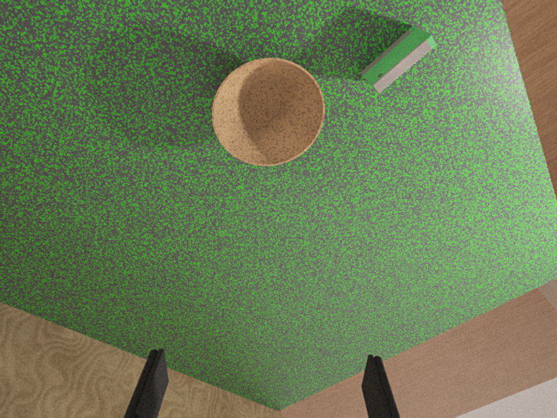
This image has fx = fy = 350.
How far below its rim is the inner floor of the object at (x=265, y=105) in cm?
about 4.6 cm

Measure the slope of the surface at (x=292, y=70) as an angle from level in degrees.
about 58°

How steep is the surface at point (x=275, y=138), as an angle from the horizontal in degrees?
about 49°

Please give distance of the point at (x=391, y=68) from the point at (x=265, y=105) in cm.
about 14.1 cm

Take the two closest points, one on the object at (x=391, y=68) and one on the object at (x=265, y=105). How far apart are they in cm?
about 5.4 cm

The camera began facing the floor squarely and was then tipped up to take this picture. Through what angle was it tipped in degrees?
about 40°

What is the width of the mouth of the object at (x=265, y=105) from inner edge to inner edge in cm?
about 11.4 cm

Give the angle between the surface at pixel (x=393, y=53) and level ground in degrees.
about 90°

